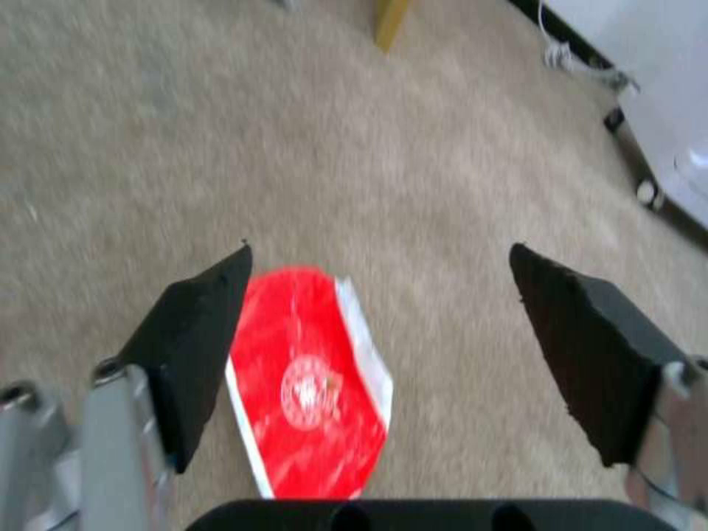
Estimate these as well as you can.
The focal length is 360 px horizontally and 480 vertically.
Would you say the surface at x=139, y=192 or the surface at x=273, y=72 is farther from the camera?
The surface at x=273, y=72.
Can you tell how far the surface at x=369, y=82 is from the camera (mm)?
Approx. 512 millimetres.
Measure the straight-line distance from the surface at x=597, y=45 to the surface at x=408, y=88. Report lengths in mm.
Approx. 1146 millimetres.
Tell me how far into the scene the surface at x=501, y=346 sits, measured from the camera. Report lengths in mm.
Approx. 415 millimetres.
